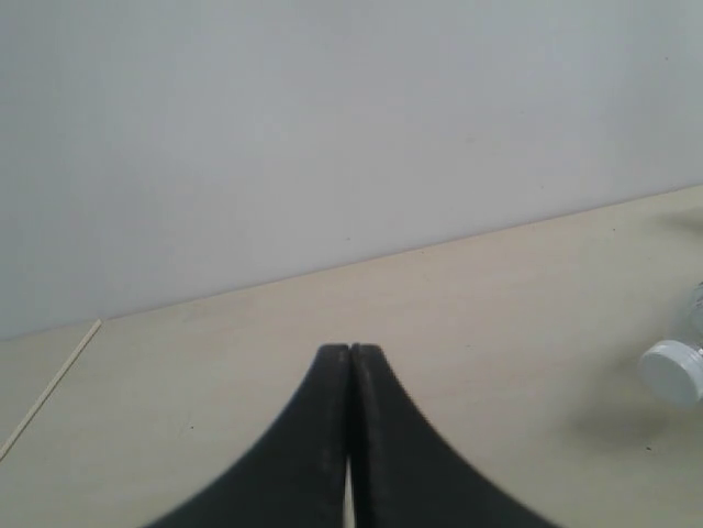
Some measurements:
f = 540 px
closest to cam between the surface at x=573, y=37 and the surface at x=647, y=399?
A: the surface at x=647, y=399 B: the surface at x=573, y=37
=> A
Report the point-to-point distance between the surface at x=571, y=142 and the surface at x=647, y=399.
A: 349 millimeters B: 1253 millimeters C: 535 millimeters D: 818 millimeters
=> A
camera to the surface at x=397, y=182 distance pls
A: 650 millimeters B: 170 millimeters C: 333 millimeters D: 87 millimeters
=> A
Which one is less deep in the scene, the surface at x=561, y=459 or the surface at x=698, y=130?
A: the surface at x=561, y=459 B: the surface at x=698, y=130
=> A
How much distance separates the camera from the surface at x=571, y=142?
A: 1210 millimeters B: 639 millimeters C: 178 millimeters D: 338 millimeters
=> B
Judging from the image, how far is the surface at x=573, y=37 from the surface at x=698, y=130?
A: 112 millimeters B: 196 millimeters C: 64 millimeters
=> B
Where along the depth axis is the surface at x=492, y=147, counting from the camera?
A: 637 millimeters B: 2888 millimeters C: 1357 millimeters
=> A
